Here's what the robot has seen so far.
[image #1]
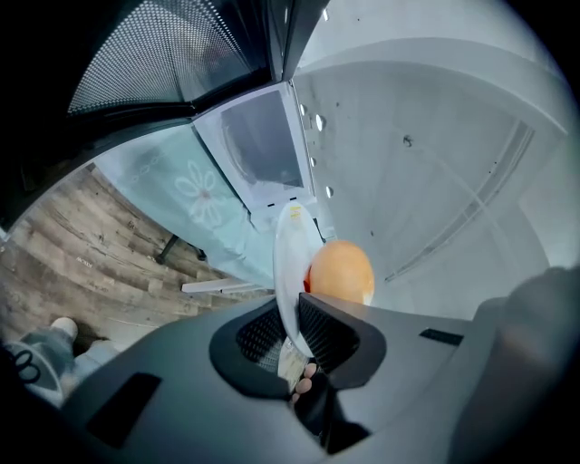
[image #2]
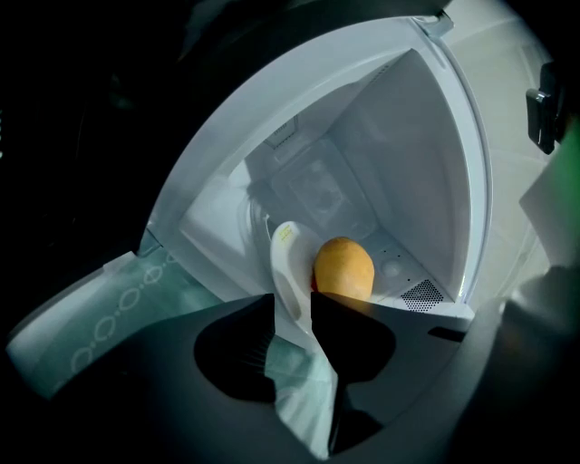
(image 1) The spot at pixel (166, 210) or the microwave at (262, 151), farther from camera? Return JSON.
{"result": "microwave at (262, 151)"}

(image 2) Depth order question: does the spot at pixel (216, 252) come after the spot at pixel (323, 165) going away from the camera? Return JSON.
{"result": false}

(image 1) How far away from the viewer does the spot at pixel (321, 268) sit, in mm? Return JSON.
{"result_mm": 133}

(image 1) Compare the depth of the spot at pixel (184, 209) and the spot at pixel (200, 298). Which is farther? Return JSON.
{"result": "spot at pixel (200, 298)"}

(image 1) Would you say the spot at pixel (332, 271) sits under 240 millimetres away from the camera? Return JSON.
{"result": true}

